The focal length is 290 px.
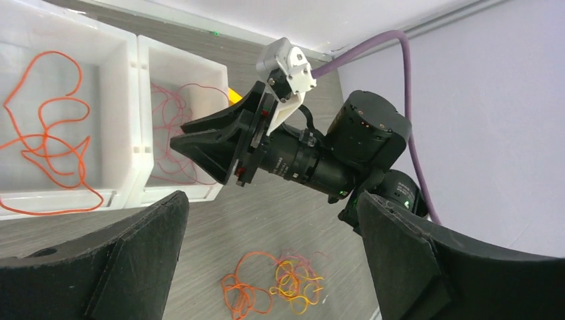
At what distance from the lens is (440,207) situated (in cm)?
76.9

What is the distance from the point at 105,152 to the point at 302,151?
218 mm

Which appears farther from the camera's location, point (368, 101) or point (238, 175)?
point (238, 175)

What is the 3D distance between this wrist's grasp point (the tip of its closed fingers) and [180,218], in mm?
48

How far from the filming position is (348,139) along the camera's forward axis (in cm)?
27.0

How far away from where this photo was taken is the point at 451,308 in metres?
0.071

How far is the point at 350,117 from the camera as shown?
0.257 metres

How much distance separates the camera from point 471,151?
0.708m

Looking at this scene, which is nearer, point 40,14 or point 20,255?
point 40,14

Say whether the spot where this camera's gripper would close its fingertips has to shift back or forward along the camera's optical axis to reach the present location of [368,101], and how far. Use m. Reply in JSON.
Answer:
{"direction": "forward", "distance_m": 0.116}

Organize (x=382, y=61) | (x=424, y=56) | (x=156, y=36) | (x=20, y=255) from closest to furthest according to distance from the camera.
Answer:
(x=20, y=255), (x=156, y=36), (x=424, y=56), (x=382, y=61)

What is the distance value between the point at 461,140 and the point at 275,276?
1.858 feet

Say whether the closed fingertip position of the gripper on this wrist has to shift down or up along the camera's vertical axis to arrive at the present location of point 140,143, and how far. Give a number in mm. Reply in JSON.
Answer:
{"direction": "up", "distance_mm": 36}

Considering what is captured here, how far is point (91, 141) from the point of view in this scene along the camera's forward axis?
0.319m

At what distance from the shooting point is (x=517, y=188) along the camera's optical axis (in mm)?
664

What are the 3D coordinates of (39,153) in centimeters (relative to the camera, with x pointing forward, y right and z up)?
(28.2, -24.1, 0.7)

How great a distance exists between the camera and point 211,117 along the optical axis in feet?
1.077

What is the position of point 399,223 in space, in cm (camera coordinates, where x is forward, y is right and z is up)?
(9.8, 4.0, -2.2)

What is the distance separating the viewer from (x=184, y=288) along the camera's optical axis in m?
0.382

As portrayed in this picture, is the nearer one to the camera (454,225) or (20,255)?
(20,255)

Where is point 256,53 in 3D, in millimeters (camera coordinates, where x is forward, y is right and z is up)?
(566, -52, 210)

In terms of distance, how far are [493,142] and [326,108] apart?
406 millimetres

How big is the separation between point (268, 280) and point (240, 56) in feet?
1.333

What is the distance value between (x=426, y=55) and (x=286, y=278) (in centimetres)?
64.3

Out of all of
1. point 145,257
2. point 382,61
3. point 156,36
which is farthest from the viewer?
point 382,61

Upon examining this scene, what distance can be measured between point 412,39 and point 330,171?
628 mm

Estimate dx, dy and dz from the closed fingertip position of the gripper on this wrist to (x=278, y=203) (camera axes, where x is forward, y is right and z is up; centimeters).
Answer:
(40.5, -0.4, -6.5)
